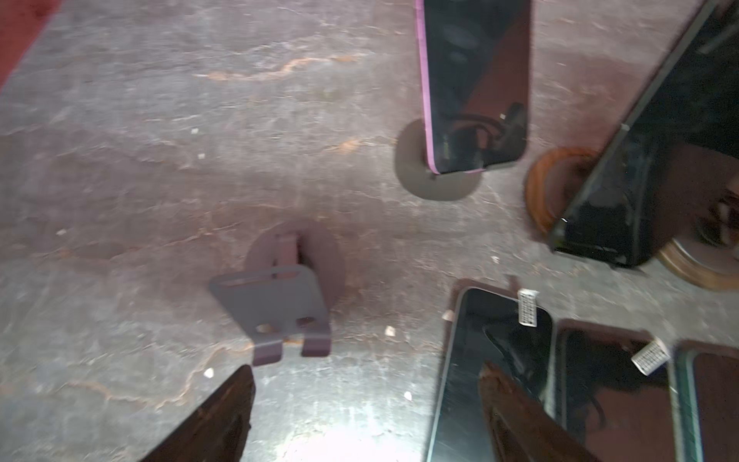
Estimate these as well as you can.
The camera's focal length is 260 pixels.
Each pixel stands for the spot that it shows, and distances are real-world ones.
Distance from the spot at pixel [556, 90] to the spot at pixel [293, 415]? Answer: approximately 14.2 inches
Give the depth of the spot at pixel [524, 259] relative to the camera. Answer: approximately 8.5 inches
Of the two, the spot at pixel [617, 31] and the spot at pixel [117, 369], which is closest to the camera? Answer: the spot at pixel [117, 369]
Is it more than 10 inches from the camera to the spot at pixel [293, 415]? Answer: nope
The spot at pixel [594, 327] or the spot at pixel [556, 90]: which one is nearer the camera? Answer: the spot at pixel [594, 327]
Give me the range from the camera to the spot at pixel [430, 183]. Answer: approximately 9.3 inches
